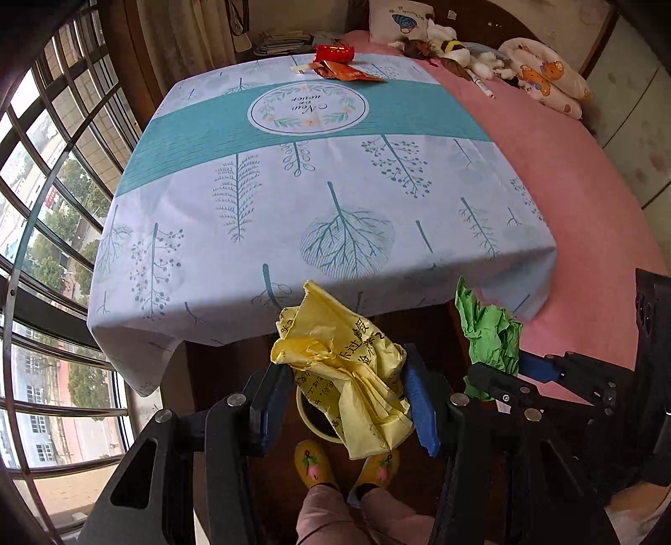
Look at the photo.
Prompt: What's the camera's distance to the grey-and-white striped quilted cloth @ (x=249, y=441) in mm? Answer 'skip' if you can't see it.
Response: skip

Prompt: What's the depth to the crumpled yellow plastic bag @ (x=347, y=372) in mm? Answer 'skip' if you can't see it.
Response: The range from the camera to the crumpled yellow plastic bag @ (x=347, y=372) is 95 millimeters.

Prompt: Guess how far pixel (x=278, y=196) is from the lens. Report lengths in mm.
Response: Pixel (x=278, y=196) lies at roughly 275 millimeters from the camera.

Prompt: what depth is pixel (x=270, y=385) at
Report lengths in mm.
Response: The estimated depth of pixel (x=270, y=385) from the camera is 83 millimeters.

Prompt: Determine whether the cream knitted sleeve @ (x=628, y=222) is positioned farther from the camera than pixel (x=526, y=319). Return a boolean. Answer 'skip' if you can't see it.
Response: skip

